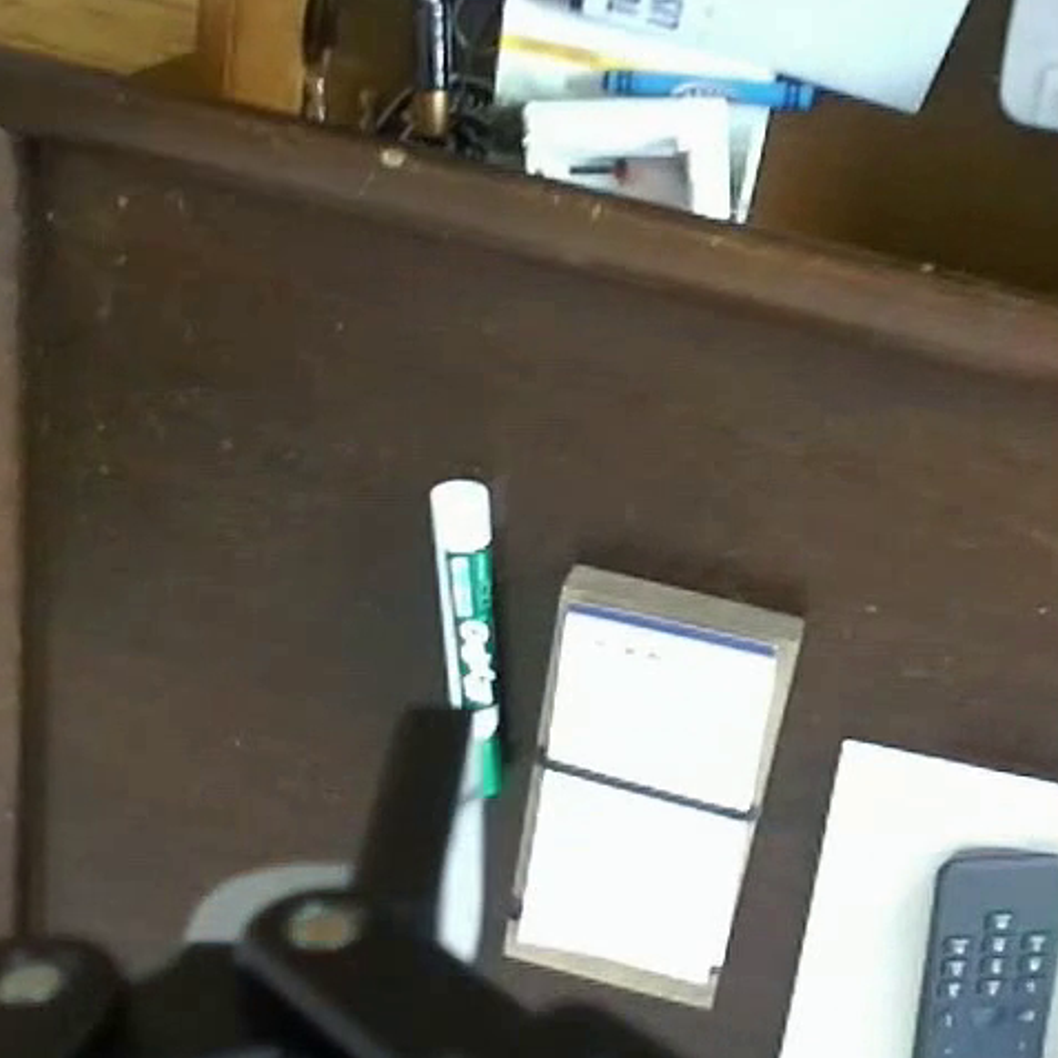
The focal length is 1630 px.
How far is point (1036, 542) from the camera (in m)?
0.510
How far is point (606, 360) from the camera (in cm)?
51.7
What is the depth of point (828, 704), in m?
0.555
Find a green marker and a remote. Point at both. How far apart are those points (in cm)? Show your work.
Green marker: pixel (458, 497), depth ≈ 53.9 cm
Remote: pixel (999, 886), depth ≈ 54.5 cm
Gap in the image plane ≈ 22.2 cm
Depth gap = 54.5 - 53.9 = 0.6 cm
Distance = sqrt(gap in the image plane^2 + depth gap^2) = sqrt(22.2^2 + 0.6^2) = 22.2 cm
